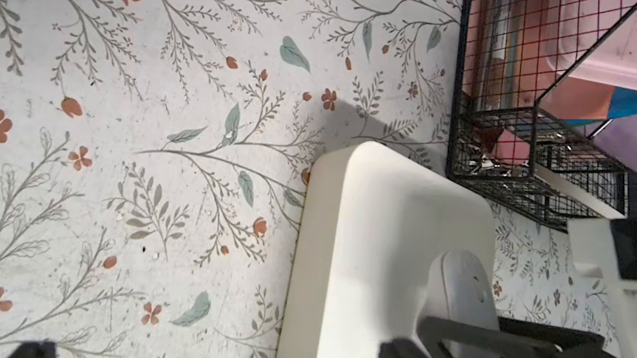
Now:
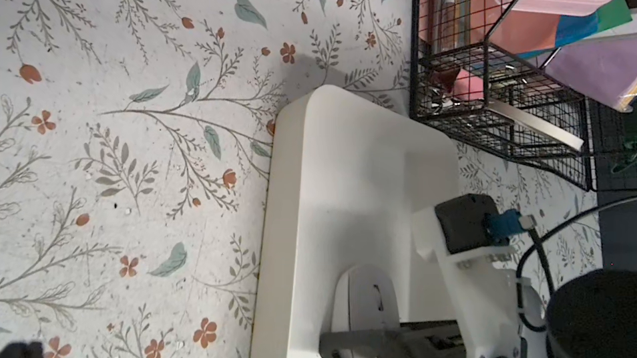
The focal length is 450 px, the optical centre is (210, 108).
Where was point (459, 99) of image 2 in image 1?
[500, 161]
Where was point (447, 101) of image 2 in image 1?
[487, 162]
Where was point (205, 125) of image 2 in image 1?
[240, 170]
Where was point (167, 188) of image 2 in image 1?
[197, 233]
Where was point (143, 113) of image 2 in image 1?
[180, 154]
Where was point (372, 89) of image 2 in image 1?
[411, 141]
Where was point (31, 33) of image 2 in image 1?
[76, 65]
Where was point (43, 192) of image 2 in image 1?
[73, 231]
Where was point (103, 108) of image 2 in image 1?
[140, 147]
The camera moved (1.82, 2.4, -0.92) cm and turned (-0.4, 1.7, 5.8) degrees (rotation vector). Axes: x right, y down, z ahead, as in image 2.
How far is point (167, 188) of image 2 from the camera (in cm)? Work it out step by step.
In image 1: (197, 233)
Lens distortion: small, but non-square pixels can throw off triangulation
Estimated depth ~ 28.7 cm
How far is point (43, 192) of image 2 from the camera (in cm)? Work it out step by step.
In image 1: (73, 231)
Lens distortion: small, but non-square pixels can throw off triangulation
Estimated depth ~ 24.7 cm
